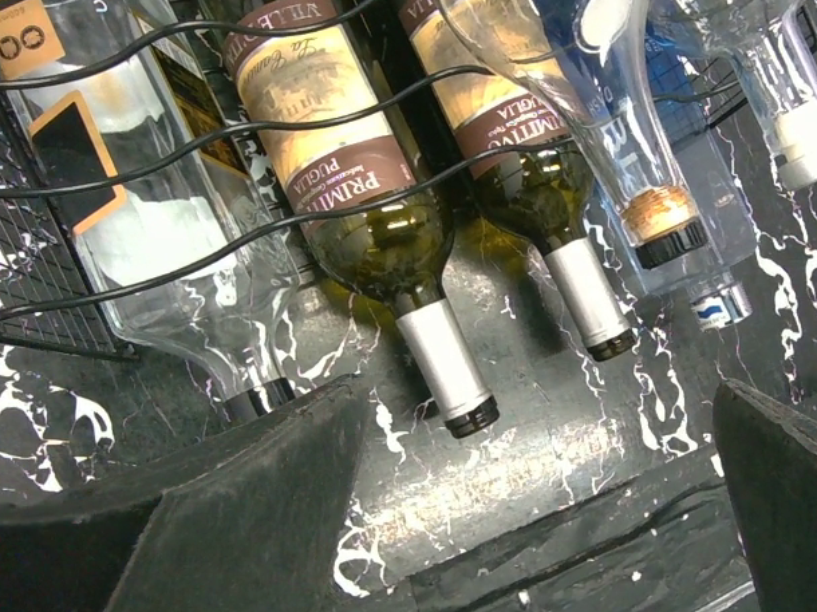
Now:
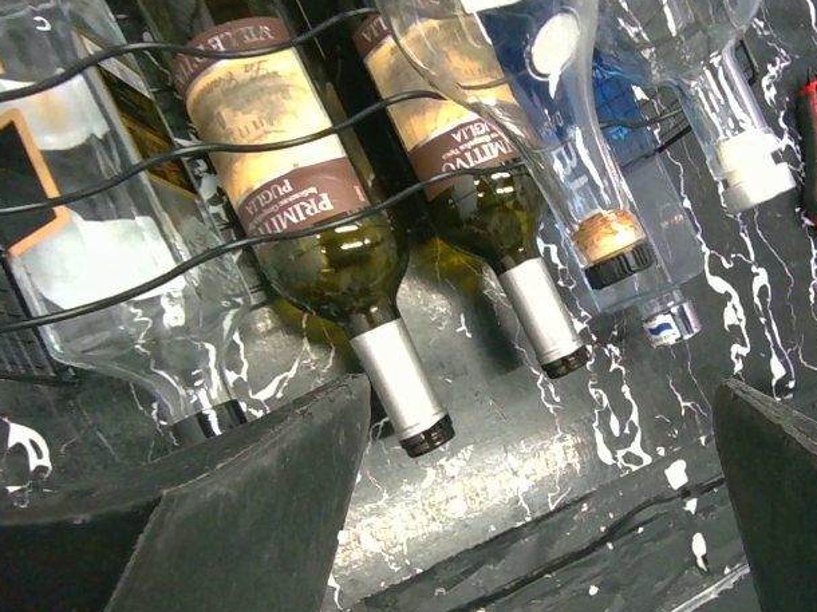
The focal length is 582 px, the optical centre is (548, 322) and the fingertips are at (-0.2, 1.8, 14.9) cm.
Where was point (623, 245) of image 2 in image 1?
[675, 223]
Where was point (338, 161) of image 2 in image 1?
[384, 139]
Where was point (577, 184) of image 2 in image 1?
[627, 161]
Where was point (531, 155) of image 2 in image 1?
[581, 130]
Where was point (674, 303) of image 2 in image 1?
[724, 285]
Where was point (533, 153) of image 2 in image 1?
[583, 128]
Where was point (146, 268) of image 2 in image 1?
[200, 248]
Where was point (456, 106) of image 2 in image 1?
[503, 81]
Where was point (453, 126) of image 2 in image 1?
[499, 102]
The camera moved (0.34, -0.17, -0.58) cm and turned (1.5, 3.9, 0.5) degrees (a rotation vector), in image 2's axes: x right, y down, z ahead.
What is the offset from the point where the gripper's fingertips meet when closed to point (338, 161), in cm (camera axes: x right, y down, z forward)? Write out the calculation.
In image 1: (384, 139)
Lens distortion: small
Corrected for the turn = (384, 139) rotated by (-1.5, -3.9, -0.5) degrees = (340, 153)
Shift in y = 153 - 161 = -8 px, too small to triangulate
Depth by eye ≈ 27.4 cm
Right of the camera ≈ -10.0 cm
Down from the camera ≈ -7.7 cm
Offset = (right, down, depth) - fingertips = (-10.0, -7.7, 27.4) - (-0.2, 1.8, 14.9) = (-9.8, -9.5, 12.5) cm
If I closed now, would that point be between the fingertips? no
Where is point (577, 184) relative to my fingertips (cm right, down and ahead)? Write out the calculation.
In image 1: (627, 161)
Lens distortion: small
Corrected for the turn = (627, 161) rotated by (-1.5, -3.9, -0.5) degrees = (585, 178)
Shift in x = 585 - 577 = 8 px, too small to triangulate
Depth by eye ≈ 23.9 cm
Right of the camera = (x - centre x) * depth / focal length = (577 - 548) * 23.9 / 582 = 1.2 cm
Down from the camera = (y - centre y) * depth / focal length = (184 - 322) * 23.9 / 582 = -5.7 cm
Offset = (right, down, depth) - fingertips = (1.2, -5.7, 23.9) - (-0.2, 1.8, 14.9) = (1.4, -7.5, 9.0) cm
If I closed now, would that point be between the fingertips? no
